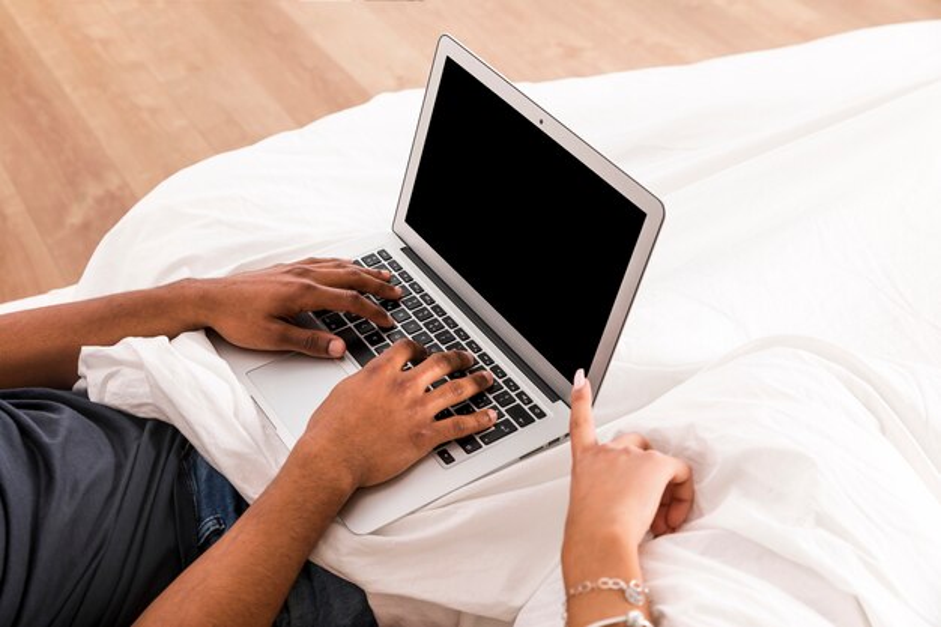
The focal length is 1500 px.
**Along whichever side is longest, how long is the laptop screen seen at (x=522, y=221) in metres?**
0.26 m

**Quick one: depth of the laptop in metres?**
1.38 m

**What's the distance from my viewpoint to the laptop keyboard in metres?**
1.38 m

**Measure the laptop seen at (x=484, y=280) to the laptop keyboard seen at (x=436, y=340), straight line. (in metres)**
0.07 m

